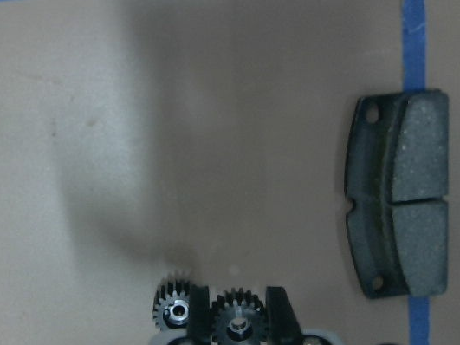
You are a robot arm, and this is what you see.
The gear at (x=239, y=324) lies roughly 2.2 cm from the fingertips.
